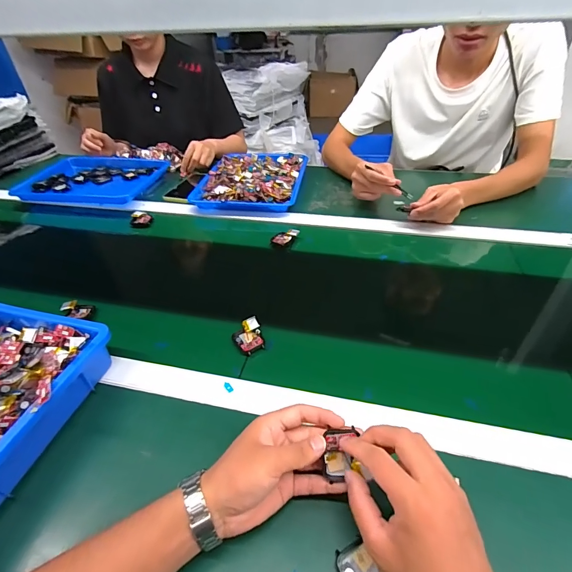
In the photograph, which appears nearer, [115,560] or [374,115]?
[115,560]

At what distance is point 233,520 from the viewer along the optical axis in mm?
292

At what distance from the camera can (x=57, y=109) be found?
1.871 metres

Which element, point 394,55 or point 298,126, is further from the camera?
point 298,126

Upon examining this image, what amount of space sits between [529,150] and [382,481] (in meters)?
0.810

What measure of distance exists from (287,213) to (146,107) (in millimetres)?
623

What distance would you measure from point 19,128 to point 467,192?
117.6 cm

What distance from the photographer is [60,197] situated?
0.838 metres

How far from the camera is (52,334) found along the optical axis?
0.440 meters

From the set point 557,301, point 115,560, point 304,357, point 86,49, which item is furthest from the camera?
point 86,49

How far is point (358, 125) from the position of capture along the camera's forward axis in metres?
0.909

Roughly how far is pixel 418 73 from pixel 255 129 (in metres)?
0.780

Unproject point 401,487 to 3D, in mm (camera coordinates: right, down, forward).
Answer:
(84, 146, 253)

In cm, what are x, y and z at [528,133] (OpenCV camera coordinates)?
(53.5, -33.5, 76.7)

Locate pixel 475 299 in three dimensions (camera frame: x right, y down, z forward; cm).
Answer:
(54.0, 3.9, 99.4)

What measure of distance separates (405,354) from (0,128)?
1.158m

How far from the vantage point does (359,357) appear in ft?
2.023

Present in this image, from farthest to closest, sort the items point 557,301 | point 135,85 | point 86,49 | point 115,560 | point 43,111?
point 43,111 → point 86,49 → point 135,85 → point 557,301 → point 115,560

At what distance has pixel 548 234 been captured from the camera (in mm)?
653

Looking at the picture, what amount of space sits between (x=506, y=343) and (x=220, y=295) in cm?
96.0

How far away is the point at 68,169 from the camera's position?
94.5 cm

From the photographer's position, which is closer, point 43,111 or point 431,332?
point 431,332

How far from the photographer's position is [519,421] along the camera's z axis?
47.0 cm
